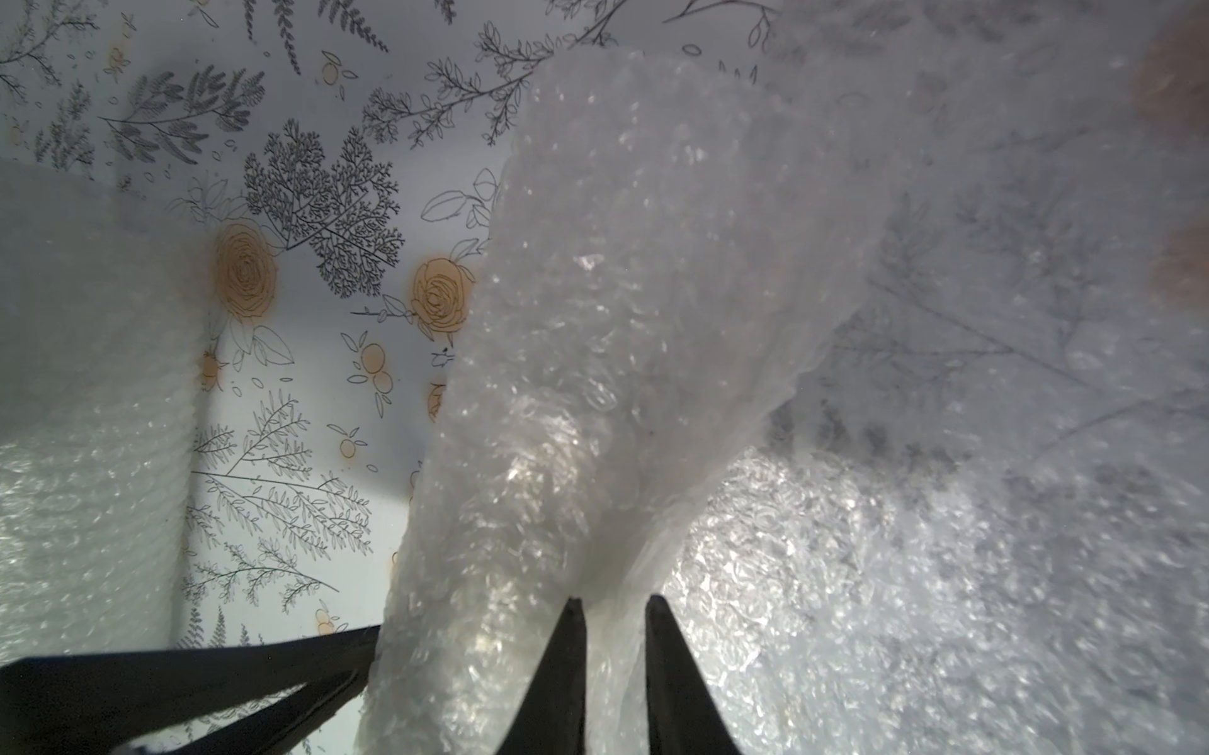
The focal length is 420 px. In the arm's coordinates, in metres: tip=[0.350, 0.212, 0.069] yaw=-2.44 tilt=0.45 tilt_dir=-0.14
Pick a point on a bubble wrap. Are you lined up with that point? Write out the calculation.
Bubble wrap: pixel (107, 478)
Spot straight below the gripper: (661, 516)
Offset right in the picture ≈ -0.223 m
Offset up in the picture ≈ 0.001 m
Picture right, in the arm's axes = (cos(yaw), sin(yaw)) = (cos(-2.44), sin(-2.44)) = (-0.764, -0.645)
Picture up, in the arm's axes = (-sin(yaw), cos(yaw)) = (0.645, -0.764)
Move = offset right × picture right + offset up × picture up = -0.223 × (-0.764, -0.645) + 0.001 × (0.645, -0.764) = (0.171, 0.143) m
New position = tip + move = (0.350, 0.212) + (0.171, 0.143) = (0.521, 0.355) m
Length of the move = √(0.171² + 0.143²) = 0.223 m
Lined up (within 0.02 m)? 0.223 ≥ 0.02, so no
